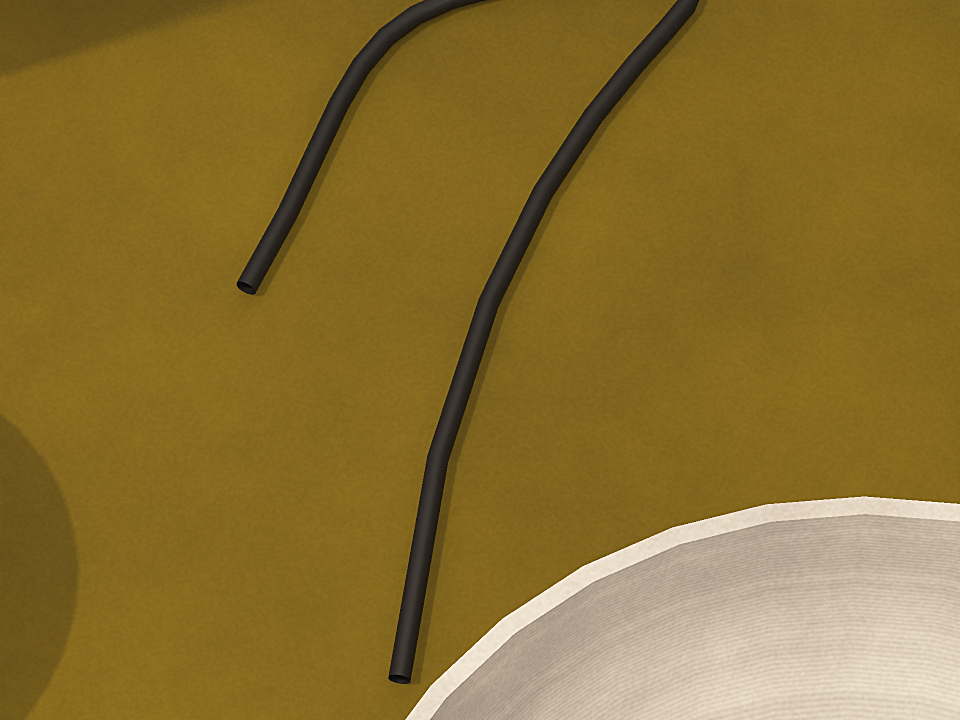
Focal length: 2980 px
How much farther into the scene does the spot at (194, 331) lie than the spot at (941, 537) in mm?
70mm
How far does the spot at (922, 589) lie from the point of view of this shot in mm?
471mm
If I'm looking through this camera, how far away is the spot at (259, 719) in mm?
498mm
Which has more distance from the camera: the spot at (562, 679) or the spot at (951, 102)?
the spot at (951, 102)
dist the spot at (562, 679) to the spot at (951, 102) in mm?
157mm
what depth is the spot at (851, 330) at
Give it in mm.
536mm
